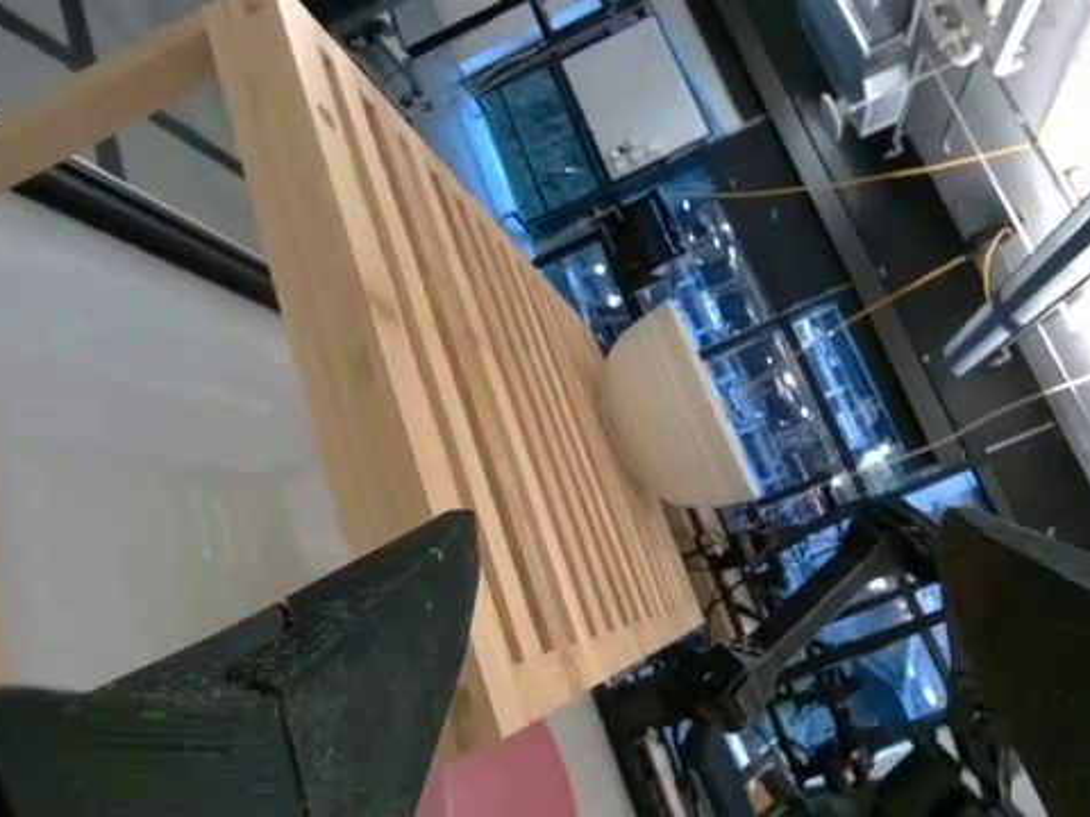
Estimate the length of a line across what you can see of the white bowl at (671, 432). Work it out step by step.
Real size ≈ 13.5 cm
Edges: (627, 330), (703, 505)
Size in pixels = √((703 − 627)² + (505 − 330)²) = 191 px
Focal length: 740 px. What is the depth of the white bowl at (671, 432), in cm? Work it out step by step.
Depth = focal length × real size ÷ size in pixels = 740 × 13.5 ÷ 191 = 52.3 cm
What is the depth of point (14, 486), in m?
0.28
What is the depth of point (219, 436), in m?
0.40
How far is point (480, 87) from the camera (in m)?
4.86
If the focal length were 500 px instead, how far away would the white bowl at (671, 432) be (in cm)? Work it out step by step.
Depth = focal length × real size ÷ size in pixels = 500 × 13.5 ÷ 191 = 35.3 cm
